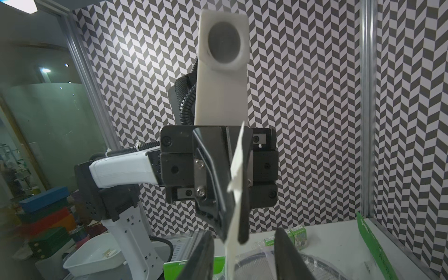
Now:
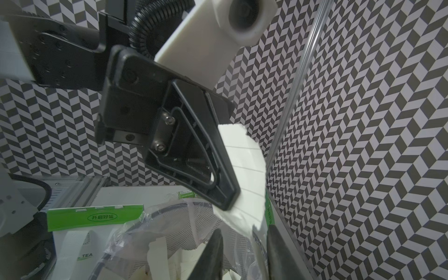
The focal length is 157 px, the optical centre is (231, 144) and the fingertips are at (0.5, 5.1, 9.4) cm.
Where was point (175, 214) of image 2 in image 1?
[255, 266]
